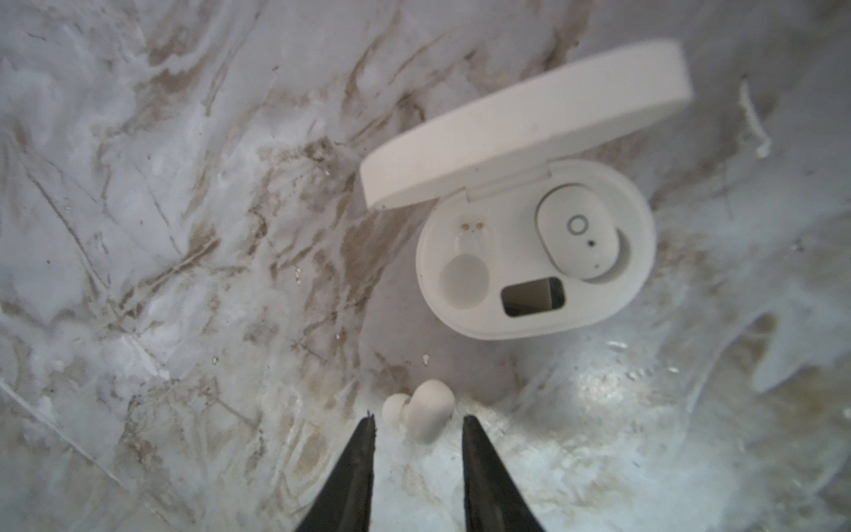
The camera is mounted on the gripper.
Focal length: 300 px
**Question:** Distance of the earbud at pixel (577, 231) from the lens? (Unit: millimetres) Just the number.
**Answer:** 69

**Question:** The earbud at pixel (577, 231), length end to end? (Unit: millimetres) Just the number.
**Answer:** 22

